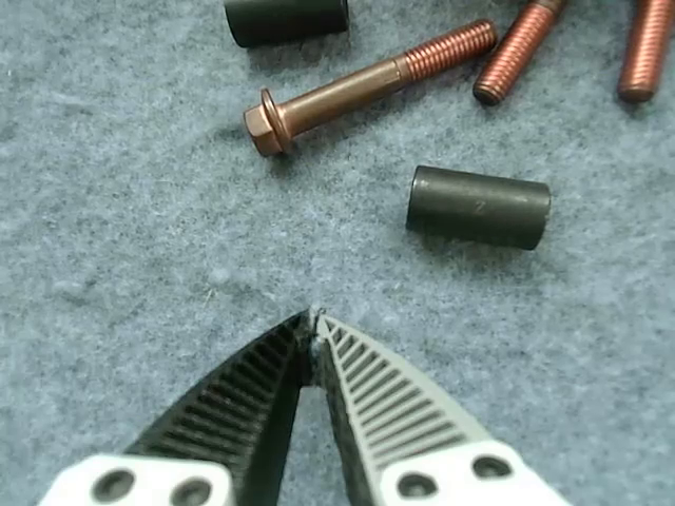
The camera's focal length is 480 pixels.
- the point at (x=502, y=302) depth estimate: 13 cm
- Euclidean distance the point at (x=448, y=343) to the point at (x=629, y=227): 6 cm
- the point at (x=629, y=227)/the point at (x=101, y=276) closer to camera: the point at (x=629, y=227)
